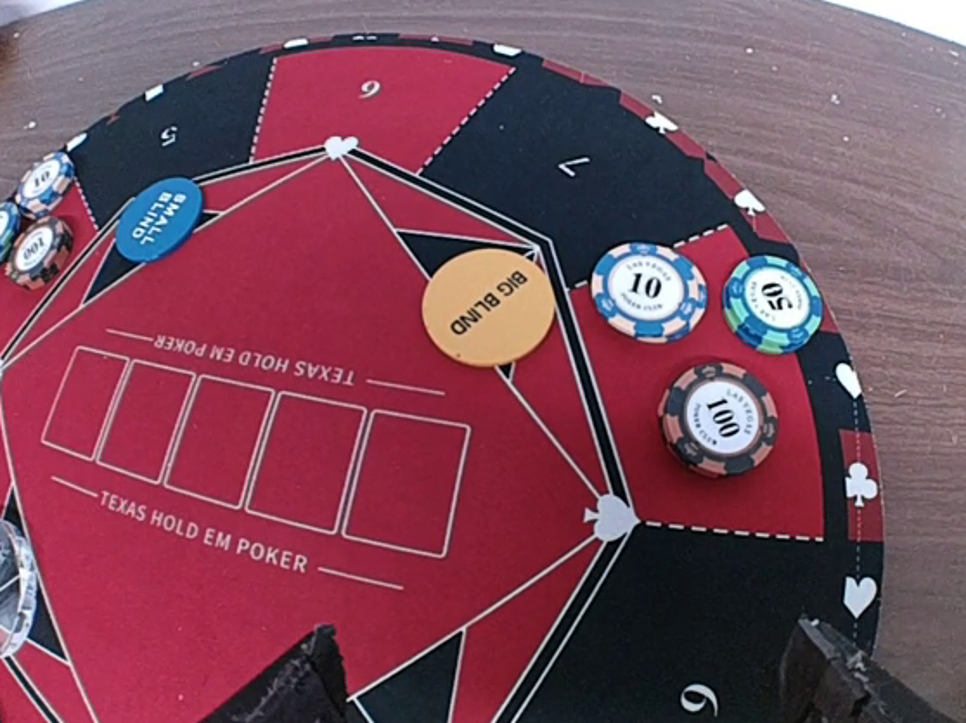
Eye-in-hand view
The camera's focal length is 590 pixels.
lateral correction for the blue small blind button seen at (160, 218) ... Left.
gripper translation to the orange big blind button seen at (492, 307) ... 1.1 inches left / 0.7 inches up / 5.5 inches forward.
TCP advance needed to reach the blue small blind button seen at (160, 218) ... 6.6 inches.
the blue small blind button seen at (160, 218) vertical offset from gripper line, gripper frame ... 2.1 inches up.
